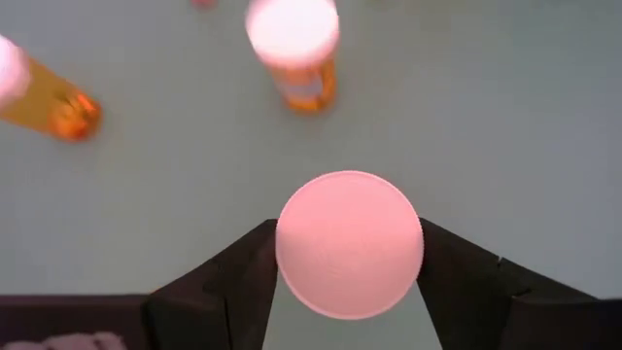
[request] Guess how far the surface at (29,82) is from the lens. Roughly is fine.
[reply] roughly 7 in
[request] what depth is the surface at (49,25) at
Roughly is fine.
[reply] roughly 10 in
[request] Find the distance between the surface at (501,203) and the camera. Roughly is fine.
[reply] roughly 7 in
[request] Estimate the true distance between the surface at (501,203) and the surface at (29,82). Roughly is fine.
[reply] roughly 11 in
